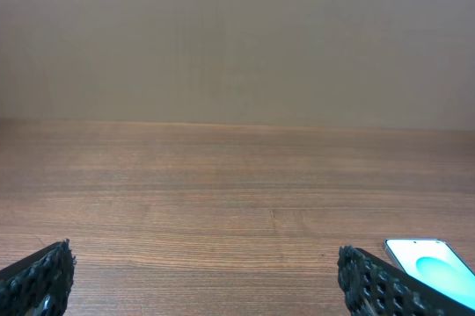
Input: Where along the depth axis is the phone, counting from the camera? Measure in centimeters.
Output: Approximately 30.8 cm.
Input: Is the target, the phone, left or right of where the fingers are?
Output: From what I can see, right.
